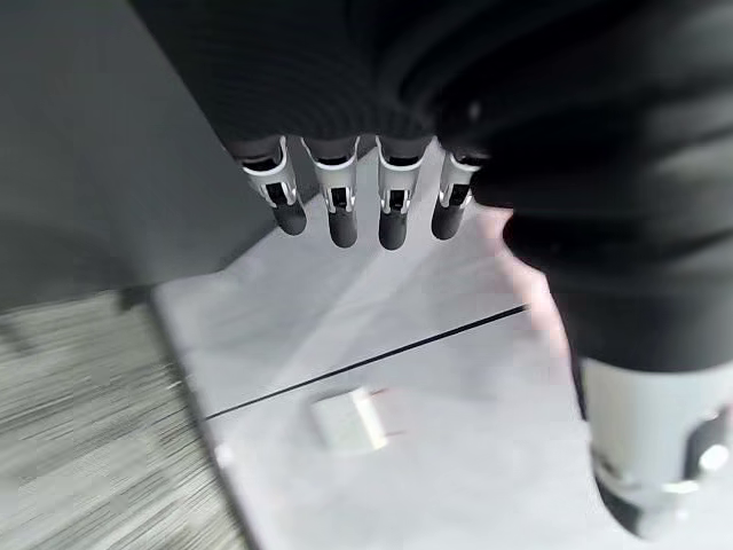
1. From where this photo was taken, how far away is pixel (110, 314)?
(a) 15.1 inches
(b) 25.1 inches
(b) 25.1 inches
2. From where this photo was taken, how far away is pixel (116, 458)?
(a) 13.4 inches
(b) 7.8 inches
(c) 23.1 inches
(c) 23.1 inches
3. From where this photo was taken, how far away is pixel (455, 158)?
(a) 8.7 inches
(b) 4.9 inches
(b) 4.9 inches
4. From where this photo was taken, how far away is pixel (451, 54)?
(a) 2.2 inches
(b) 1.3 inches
(a) 2.2 inches
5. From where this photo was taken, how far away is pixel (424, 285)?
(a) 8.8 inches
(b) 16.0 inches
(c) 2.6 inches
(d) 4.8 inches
(b) 16.0 inches
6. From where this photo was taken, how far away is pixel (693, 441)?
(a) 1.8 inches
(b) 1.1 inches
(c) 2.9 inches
(c) 2.9 inches
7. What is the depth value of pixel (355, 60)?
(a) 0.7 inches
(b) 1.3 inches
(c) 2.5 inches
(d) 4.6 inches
(c) 2.5 inches
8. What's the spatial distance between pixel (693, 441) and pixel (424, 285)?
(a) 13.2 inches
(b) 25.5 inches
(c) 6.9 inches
(a) 13.2 inches
